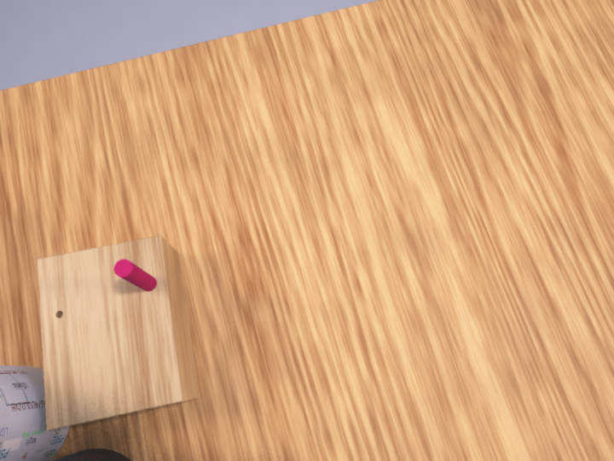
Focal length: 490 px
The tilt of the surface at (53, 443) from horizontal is 90°.
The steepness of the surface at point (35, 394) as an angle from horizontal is 90°.
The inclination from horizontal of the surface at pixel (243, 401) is 0°.
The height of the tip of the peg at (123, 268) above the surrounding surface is 2 inches.
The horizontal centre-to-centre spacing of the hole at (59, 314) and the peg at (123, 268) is 2 inches.
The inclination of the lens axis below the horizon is 74°.
